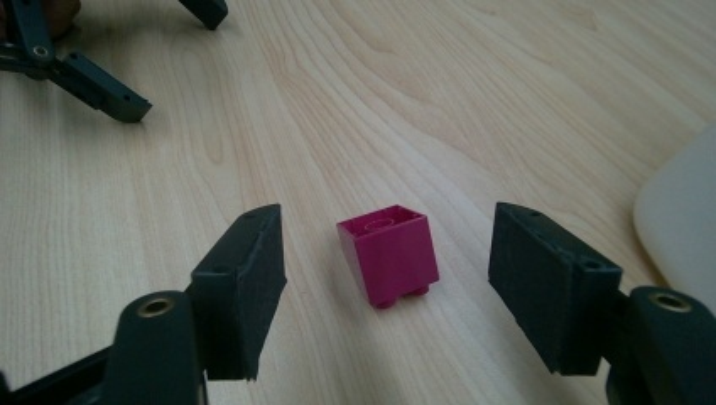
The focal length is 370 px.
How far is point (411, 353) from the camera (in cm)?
14.8
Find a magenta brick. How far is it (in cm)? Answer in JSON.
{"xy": [389, 255], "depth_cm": 14.3}
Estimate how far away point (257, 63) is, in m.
0.237
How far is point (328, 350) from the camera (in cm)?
14.7
